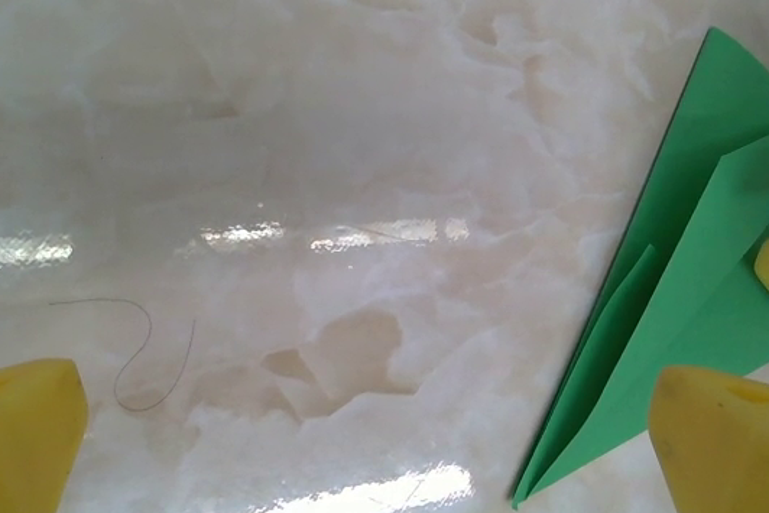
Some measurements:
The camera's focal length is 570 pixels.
the green paper sheet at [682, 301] left or right of hand - Right
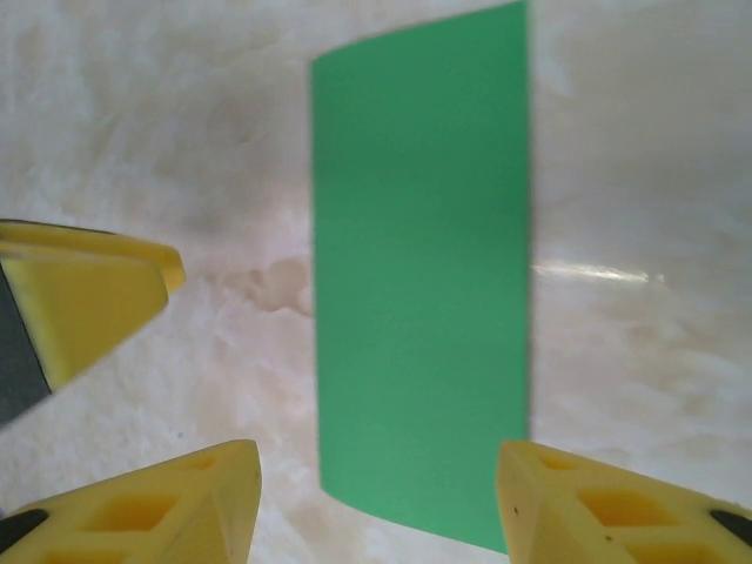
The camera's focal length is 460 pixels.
the green paper sheet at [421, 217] left or right of hand - Right
